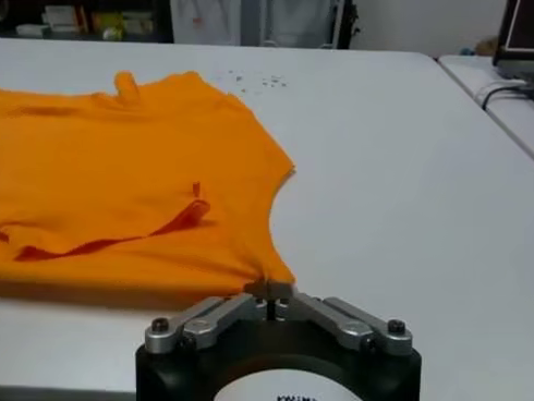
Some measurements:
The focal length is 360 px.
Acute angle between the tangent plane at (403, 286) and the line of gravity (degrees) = 90
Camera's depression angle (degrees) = 40
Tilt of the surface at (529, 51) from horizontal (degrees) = 69
